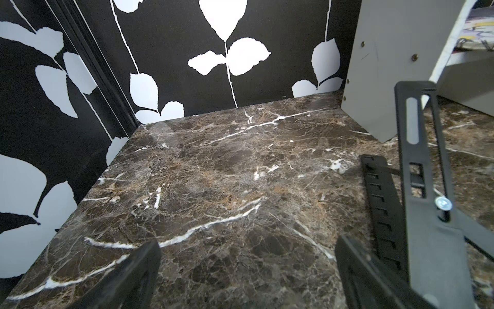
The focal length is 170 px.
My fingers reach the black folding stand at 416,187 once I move 13.1 centimetres to the right, 0.5 centimetres up and 4.2 centimetres forward.
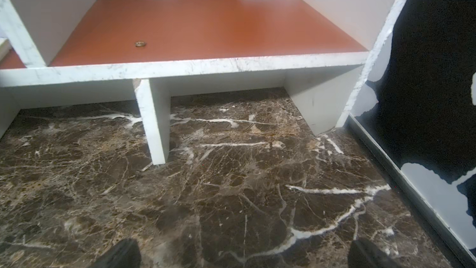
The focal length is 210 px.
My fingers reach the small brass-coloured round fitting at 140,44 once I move 7.5 centimetres to the left, 6.8 centimetres up and 10.1 centimetres forward.
